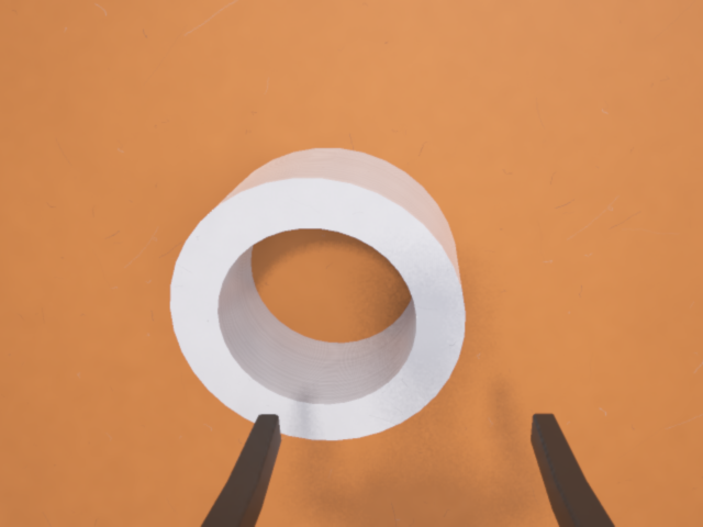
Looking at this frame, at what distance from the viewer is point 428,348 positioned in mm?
224

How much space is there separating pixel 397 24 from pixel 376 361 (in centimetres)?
13.8

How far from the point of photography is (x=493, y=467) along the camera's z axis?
0.996 ft

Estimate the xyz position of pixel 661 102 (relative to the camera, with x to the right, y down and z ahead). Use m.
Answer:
(0.122, -0.063, 0.224)

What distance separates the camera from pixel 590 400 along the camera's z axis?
0.923 ft

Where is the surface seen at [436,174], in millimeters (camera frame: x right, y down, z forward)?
(36, -38, 246)

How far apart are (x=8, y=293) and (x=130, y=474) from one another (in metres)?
0.117

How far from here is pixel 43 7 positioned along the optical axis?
237mm

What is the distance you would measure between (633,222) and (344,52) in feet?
0.458

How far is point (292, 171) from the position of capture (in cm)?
21.3

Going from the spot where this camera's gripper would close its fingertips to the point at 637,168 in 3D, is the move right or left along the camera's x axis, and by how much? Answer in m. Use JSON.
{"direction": "right", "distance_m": 0.101}

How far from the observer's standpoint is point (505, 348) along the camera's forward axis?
0.902 feet

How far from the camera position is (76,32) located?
24.0 cm

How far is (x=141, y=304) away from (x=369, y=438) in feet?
0.431

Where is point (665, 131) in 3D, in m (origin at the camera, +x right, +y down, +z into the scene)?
(0.125, -0.053, 0.228)

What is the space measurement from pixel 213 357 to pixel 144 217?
76mm

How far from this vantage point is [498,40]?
223 millimetres

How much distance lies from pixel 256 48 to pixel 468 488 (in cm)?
24.0

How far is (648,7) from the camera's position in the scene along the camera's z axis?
21.2cm

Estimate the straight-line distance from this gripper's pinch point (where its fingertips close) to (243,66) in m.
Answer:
0.153
